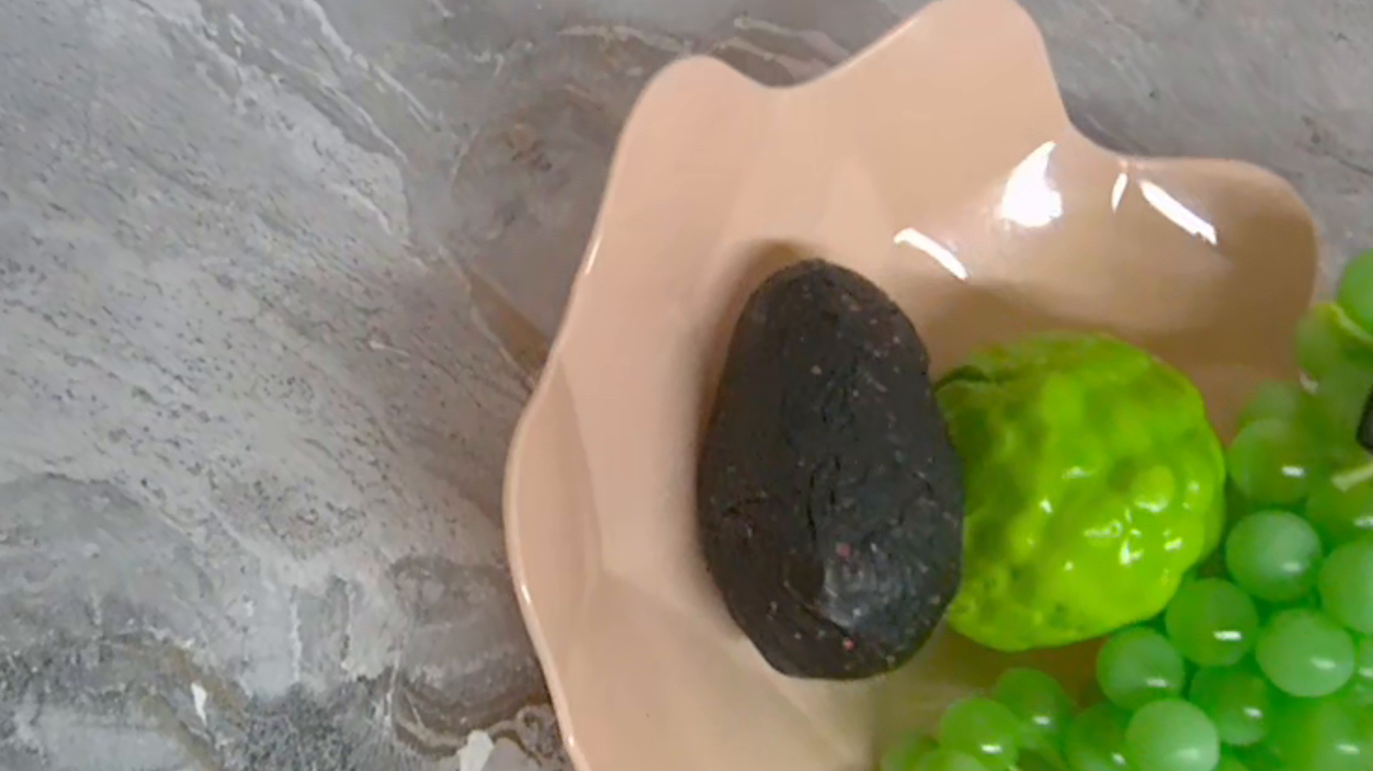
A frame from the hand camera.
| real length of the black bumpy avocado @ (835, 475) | 3.4 inches |
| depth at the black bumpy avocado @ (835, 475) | 10.5 inches |
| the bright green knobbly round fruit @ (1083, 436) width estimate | 2.2 inches |
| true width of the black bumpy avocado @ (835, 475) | 2.3 inches |
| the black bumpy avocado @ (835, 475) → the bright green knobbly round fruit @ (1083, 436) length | 2.2 inches |
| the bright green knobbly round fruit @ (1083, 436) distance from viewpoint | 10.7 inches |
